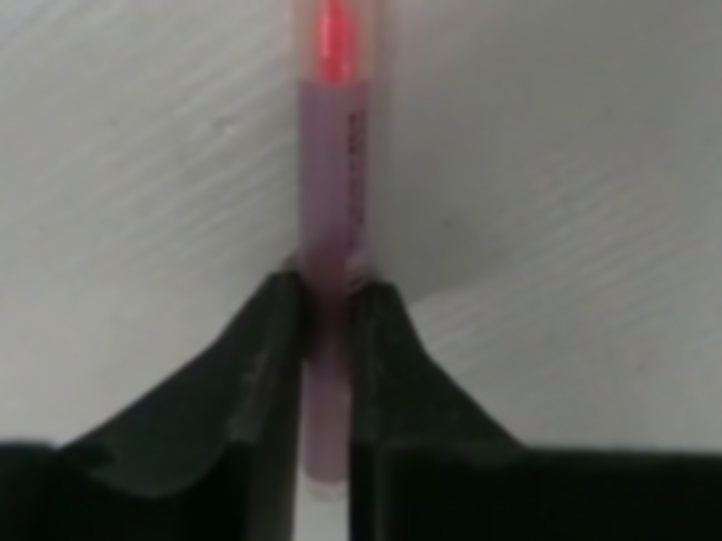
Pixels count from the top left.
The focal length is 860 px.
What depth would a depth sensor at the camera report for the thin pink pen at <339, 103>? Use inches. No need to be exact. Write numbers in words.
Five inches.
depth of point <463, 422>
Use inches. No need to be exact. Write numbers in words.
Three inches.
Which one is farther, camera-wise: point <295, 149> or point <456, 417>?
Point <295, 149>.
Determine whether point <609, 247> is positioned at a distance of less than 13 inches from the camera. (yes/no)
Yes.
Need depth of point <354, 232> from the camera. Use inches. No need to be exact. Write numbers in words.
Six inches.
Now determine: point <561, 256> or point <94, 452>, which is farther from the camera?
Point <561, 256>.
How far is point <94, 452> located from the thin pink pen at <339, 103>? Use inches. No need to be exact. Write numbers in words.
Three inches.
